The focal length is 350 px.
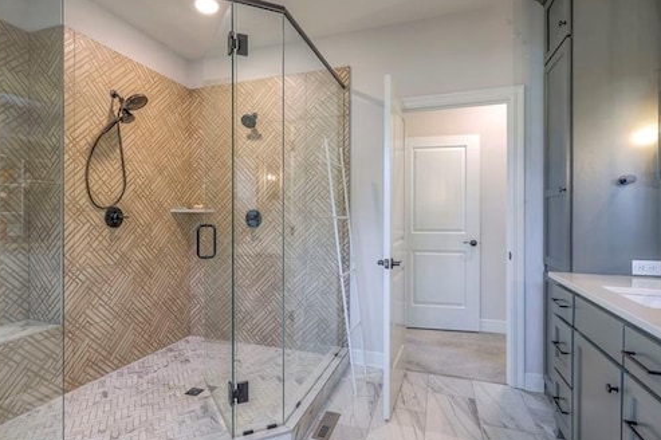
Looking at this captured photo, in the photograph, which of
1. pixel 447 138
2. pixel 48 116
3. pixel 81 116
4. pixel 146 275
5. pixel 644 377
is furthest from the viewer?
pixel 447 138

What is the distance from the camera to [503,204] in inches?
149

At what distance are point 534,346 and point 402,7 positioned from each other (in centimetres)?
259

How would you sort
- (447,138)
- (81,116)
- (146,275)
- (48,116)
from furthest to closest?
(447,138), (146,275), (81,116), (48,116)

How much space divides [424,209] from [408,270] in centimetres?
69

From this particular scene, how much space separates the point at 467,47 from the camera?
8.80 ft

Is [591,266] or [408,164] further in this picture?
[408,164]

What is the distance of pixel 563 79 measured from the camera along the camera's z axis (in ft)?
7.00

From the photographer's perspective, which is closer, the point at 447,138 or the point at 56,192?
the point at 56,192

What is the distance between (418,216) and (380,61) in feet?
5.76

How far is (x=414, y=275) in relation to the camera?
3974 mm

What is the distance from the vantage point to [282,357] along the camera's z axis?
2.22 m

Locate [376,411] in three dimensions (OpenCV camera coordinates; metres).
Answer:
(0.28, 1.21, 2.25)

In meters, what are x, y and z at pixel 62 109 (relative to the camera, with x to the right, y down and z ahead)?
(-1.54, -0.63, 1.91)

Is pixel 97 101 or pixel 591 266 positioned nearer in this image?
pixel 591 266

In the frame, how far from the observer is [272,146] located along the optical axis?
2277 mm

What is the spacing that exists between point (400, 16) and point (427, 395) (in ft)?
9.04

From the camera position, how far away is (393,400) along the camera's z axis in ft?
7.46

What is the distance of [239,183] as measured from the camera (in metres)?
2.07

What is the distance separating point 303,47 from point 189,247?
1.97 m

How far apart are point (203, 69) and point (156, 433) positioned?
100.0 inches

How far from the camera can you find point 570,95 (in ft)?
6.72

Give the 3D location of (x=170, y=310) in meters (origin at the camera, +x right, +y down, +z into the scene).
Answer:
(-1.42, 0.80, 3.01)
